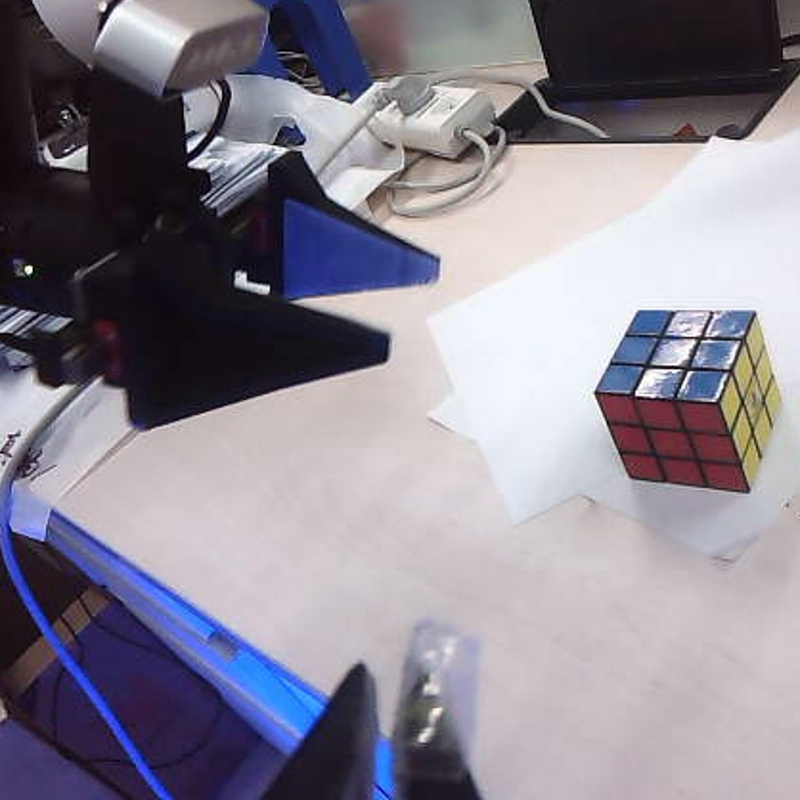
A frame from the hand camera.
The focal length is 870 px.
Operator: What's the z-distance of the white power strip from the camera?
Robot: 74.7 centimeters
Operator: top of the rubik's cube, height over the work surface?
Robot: 5.9 centimeters
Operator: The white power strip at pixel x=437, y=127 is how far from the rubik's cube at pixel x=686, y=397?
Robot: 45.4 centimeters
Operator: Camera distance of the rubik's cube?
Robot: 35.8 centimeters
